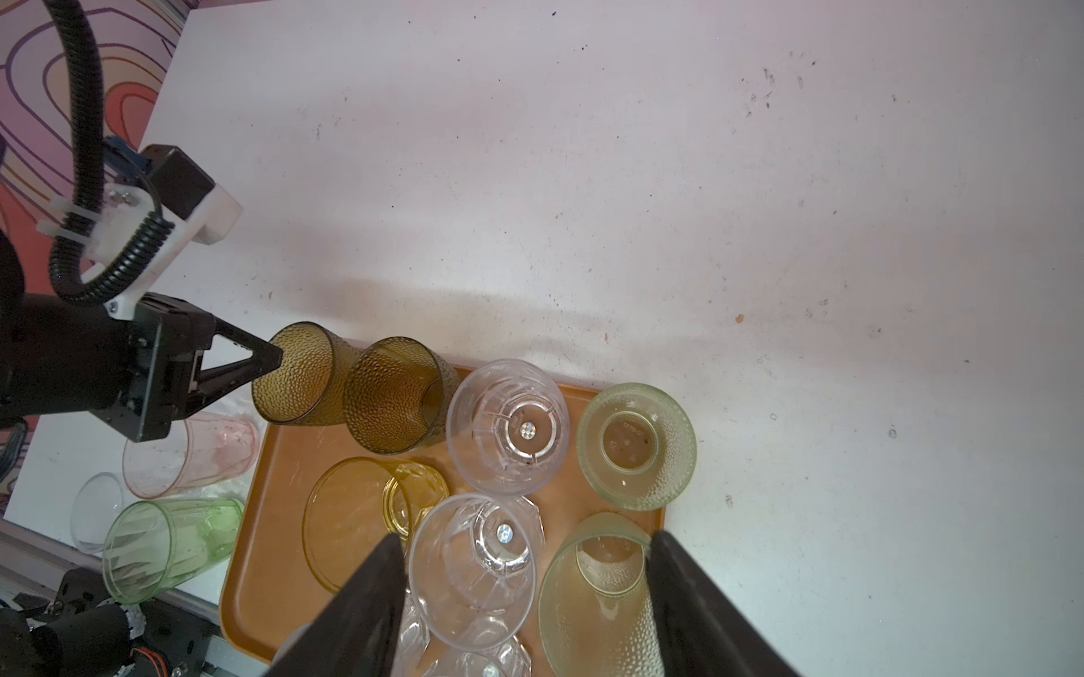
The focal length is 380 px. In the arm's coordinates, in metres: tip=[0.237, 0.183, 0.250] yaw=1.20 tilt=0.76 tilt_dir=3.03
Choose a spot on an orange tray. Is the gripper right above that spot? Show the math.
Orange tray: pixel (272, 593)
Going straight down, the gripper lands at: (583, 477)
Gap right in the picture ≈ -0.293 m
Gap up in the picture ≈ -0.101 m
Picture right, in the arm's axes = (cos(yaw), sin(yaw)) = (cos(1.20), sin(1.20)) = (0.362, 0.932)
Picture up, in the arm's axes = (-sin(yaw), cos(yaw)) = (-0.932, 0.362)
Move = gap right × picture right + gap up × picture up = -0.293 × (0.362, 0.932) + (-0.101) × (-0.932, 0.362) = (-0.012, -0.310) m
Goal = tip + move = (0.237, 0.183) + (-0.012, -0.310) = (0.225, -0.127) m
Length of the move = √((-0.012)² + (-0.310)²) = 0.310 m
Lined up (within 0.02 m)? 0.310 ≥ 0.02, so no
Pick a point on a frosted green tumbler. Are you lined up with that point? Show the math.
Frosted green tumbler: pixel (171, 537)
Going straight down, the gripper lands at: (583, 477)
Gap right in the picture ≈ -0.332 m
Gap up in the picture ≈ -0.043 m
Picture right, in the arm's axes = (cos(yaw), sin(yaw)) = (cos(1.20), sin(1.20)) = (0.362, 0.932)
Picture up, in the arm's axes = (-sin(yaw), cos(yaw)) = (-0.932, 0.362)
Move = gap right × picture right + gap up × picture up = -0.332 × (0.362, 0.932) + (-0.043) × (-0.932, 0.362) = (-0.080, -0.325) m
Goal = tip + move = (0.237, 0.183) + (-0.080, -0.325) = (0.157, -0.142) m
Length of the move = √((-0.080)² + (-0.325)²) = 0.335 m
Lined up (within 0.02 m)? 0.335 ≥ 0.02, so no
